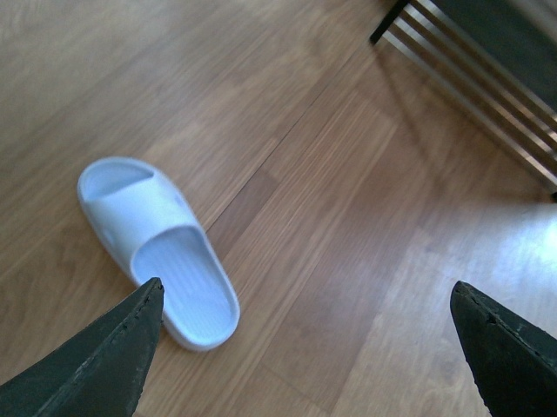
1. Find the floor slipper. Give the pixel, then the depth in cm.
(161, 247), 39 cm
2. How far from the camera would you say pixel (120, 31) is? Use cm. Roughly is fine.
48 cm
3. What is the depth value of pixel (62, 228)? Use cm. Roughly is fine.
37 cm
